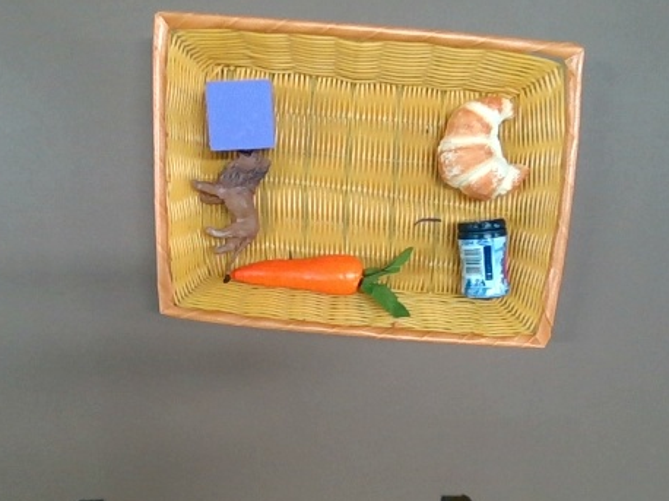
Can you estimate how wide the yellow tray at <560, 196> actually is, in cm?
Something like 39.7cm.
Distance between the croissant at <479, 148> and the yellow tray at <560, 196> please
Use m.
Roughly 0.091m in a straight line.
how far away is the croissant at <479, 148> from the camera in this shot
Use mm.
540mm.
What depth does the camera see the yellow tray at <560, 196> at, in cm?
Around 54.2cm.
